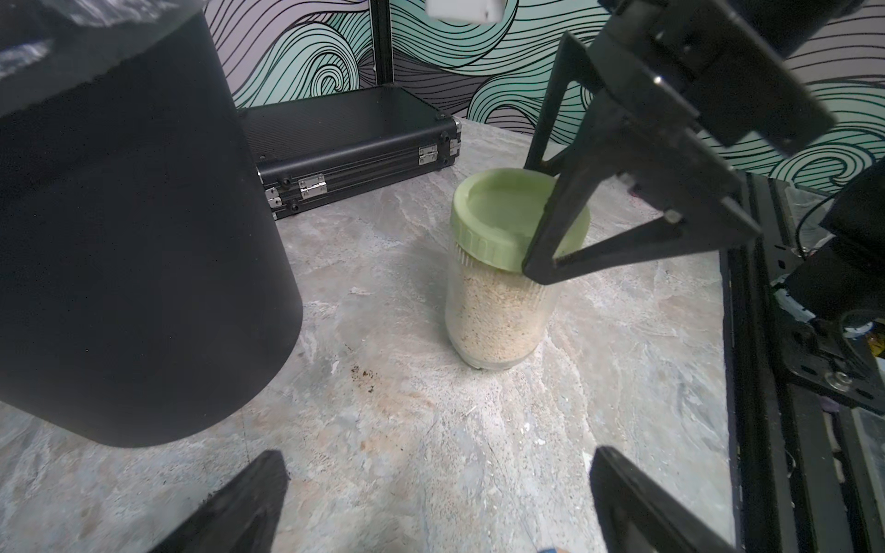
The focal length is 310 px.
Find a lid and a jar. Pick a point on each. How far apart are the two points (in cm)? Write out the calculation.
Lid: at (499, 200), depth: about 20.2 cm
Jar: at (499, 306), depth: about 19.5 cm
Difference in the image plane: about 6.4 cm
Depth difference = 20.2 - 19.5 = 0.7 cm
Total distance = sqrt(difference in the image plane^2 + depth difference^2) = sqrt(6.4^2 + 0.7^2) = 6.4 cm
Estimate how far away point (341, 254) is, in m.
0.354
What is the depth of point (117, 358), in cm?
16.0
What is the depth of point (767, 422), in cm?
23.6
